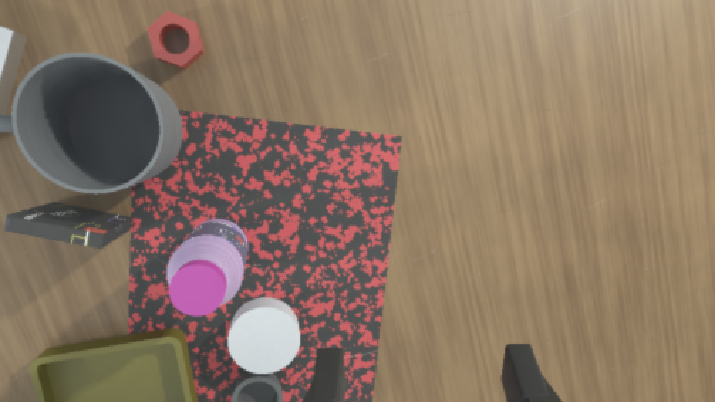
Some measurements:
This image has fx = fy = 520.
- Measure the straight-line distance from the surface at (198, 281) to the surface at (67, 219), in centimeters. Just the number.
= 11.7
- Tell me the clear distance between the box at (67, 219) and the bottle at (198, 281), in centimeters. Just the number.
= 4.2
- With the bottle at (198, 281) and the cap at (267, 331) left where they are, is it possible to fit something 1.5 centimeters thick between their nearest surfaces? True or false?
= true
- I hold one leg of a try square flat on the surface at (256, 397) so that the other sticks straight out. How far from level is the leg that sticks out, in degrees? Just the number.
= 90
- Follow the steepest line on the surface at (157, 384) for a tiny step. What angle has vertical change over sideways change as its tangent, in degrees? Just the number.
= 0
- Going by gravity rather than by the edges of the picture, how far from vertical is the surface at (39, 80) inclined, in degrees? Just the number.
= 1
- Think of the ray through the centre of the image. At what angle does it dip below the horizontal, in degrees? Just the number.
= 79
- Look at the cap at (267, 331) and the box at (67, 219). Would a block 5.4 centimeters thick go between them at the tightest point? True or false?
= true
